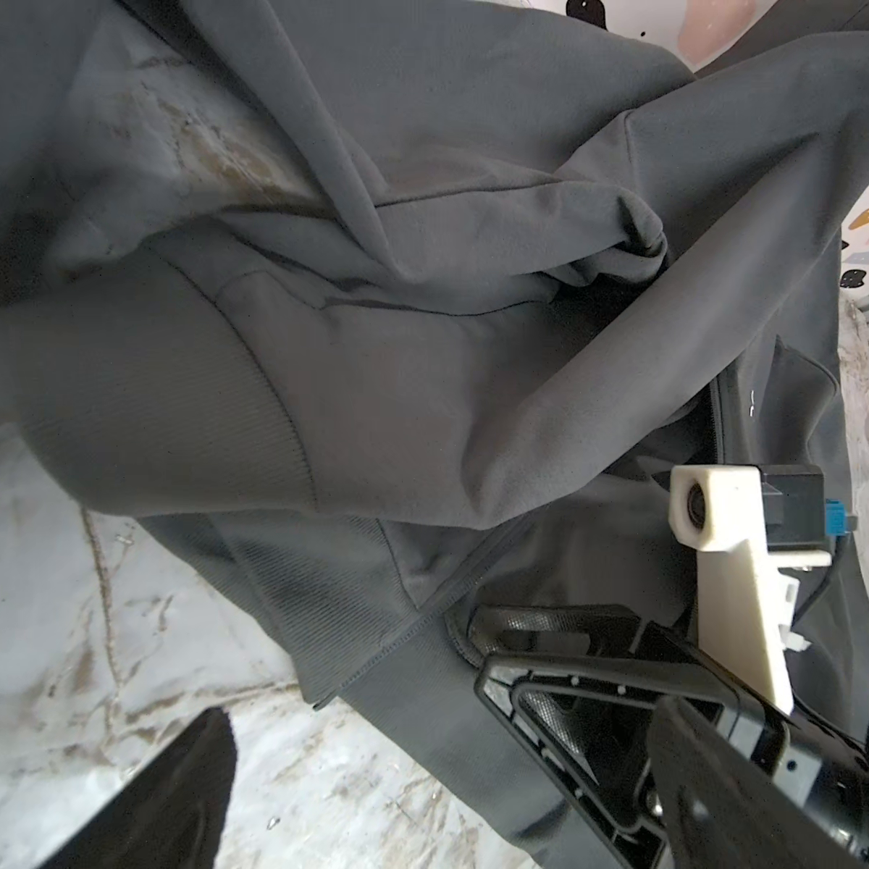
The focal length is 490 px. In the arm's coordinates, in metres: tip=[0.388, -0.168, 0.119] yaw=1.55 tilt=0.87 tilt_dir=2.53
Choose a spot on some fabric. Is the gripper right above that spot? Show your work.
Fabric: at (384, 372)
Going straight down, the gripper lands at: (275, 661)
Error right in the image ≈ 0.022 m
Error up in the image ≈ 0.097 m
Image right, in the arm's axes = (cos(yaw), sin(yaw)) = (cos(1.55), sin(1.55)) = (0.021, 1.000)
Image up, in the arm's axes = (-sin(yaw), cos(yaw)) = (-1.000, 0.021)
Move = error right * image right + error up * image up = 0.022 * (0.021, 1.000) + 0.097 * (-1.000, 0.021) = (-0.097, 0.024) m
Target = tip + move = (0.388, -0.168) + (-0.097, 0.024) = (0.291, -0.144) m
Distance to move = sqrt((-0.097)^2 + 0.024^2) = 0.100 m
Lined up (within 0.02 m)? 0.100 >= 0.02, so no
